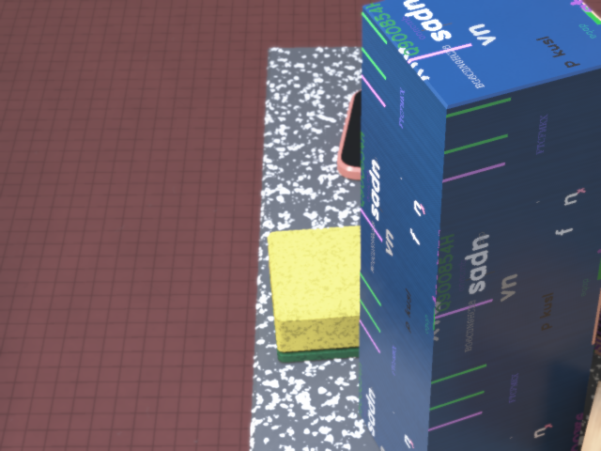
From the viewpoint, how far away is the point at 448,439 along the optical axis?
0.565 m

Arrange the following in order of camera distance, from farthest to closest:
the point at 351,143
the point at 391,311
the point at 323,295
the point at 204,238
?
1. the point at 204,238
2. the point at 351,143
3. the point at 323,295
4. the point at 391,311

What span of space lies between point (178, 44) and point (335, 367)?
55.22 inches

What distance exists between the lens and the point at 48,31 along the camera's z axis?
2048 millimetres

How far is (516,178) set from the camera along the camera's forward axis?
1.603ft

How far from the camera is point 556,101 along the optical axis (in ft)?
1.551

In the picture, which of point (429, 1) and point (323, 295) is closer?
point (429, 1)

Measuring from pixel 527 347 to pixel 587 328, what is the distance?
1.03 inches

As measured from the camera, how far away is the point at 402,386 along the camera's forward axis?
57.2 centimetres

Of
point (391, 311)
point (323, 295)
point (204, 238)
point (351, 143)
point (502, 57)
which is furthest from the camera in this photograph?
point (204, 238)

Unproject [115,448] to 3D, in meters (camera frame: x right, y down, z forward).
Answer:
(-0.187, 0.226, 1.468)

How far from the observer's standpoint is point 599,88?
0.477 metres

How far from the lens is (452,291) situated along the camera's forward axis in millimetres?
512

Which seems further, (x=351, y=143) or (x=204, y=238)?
(x=204, y=238)

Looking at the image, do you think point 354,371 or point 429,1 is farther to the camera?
point 354,371

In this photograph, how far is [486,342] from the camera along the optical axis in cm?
53.7

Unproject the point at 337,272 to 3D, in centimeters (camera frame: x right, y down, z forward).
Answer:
(1.7, 2.1, 66.7)

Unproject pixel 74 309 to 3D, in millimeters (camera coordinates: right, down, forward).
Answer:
(-253, 94, 1622)

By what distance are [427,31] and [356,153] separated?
0.281 m

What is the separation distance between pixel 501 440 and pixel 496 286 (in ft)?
0.291

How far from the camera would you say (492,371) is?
0.549 metres

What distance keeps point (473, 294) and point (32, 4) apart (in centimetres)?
168.4

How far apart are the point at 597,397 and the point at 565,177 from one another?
114 millimetres
